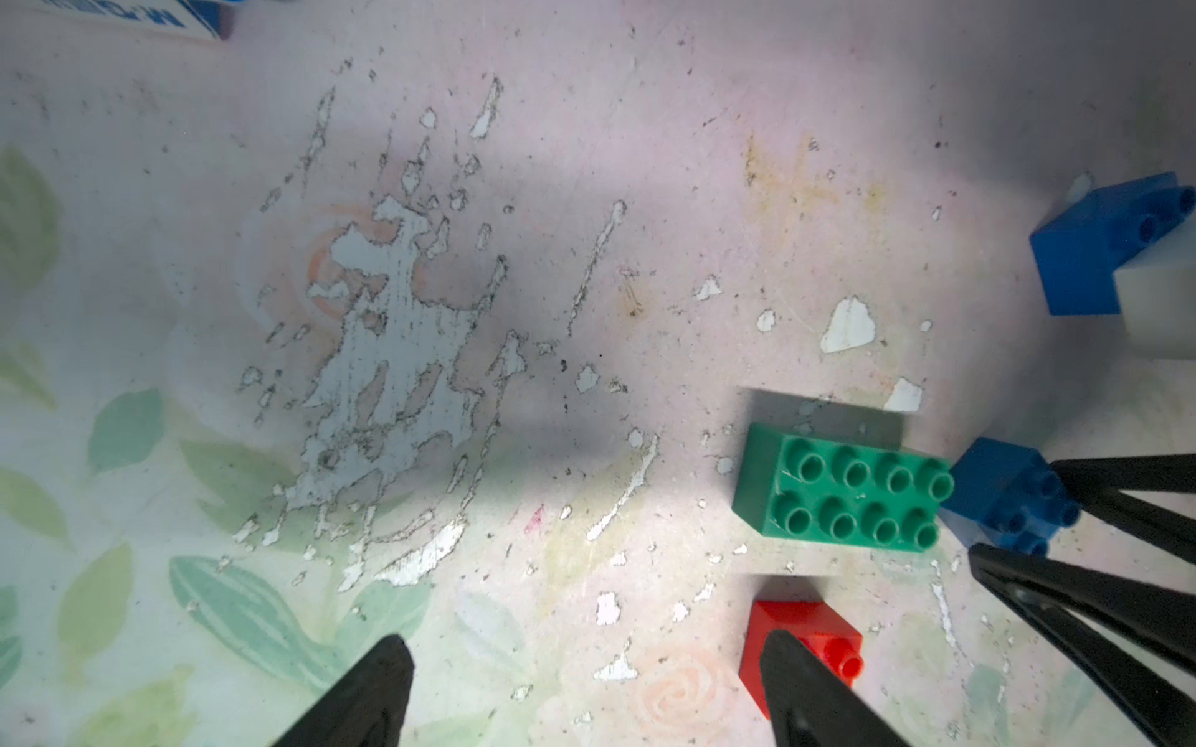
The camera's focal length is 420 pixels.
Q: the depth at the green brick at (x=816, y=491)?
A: 132 mm
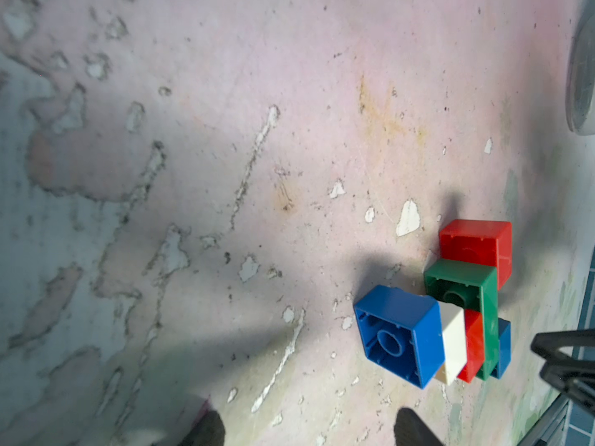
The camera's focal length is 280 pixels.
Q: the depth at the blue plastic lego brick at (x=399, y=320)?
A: 116 mm
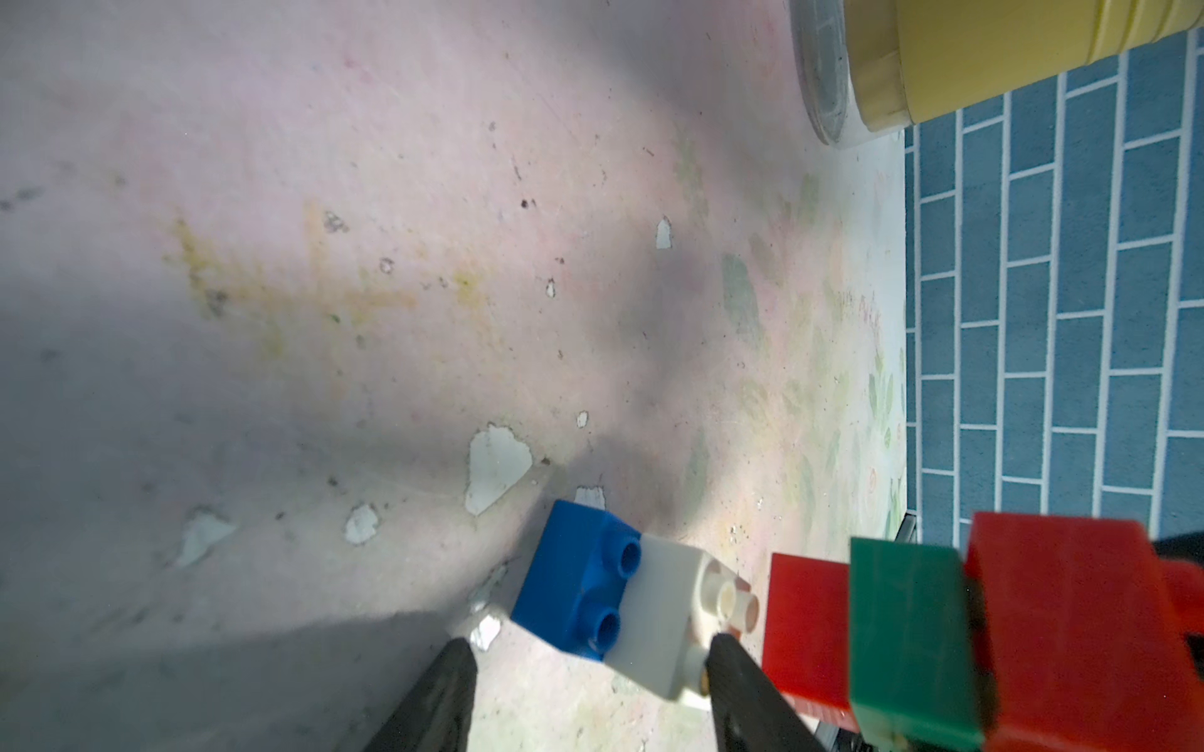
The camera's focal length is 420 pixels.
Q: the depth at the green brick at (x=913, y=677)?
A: 89 mm
